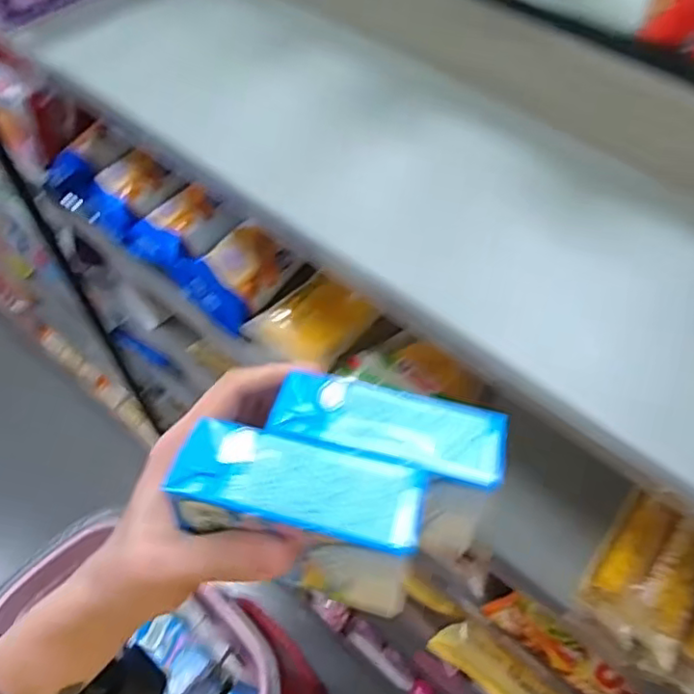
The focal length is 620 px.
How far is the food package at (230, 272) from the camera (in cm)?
66.0
